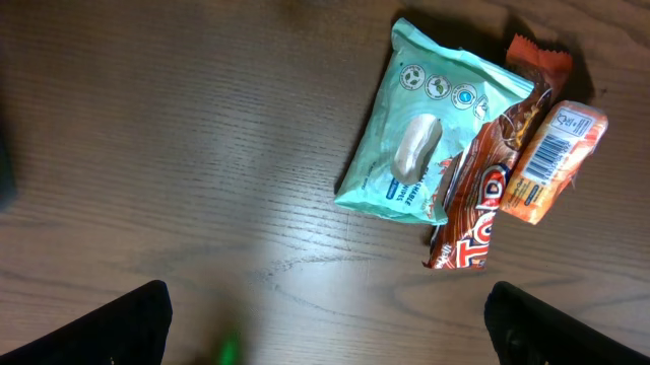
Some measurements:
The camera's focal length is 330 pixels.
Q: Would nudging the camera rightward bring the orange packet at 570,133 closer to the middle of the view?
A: yes
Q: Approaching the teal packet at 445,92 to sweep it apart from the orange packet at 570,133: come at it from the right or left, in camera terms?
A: right
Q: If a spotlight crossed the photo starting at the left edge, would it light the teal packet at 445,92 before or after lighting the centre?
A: after
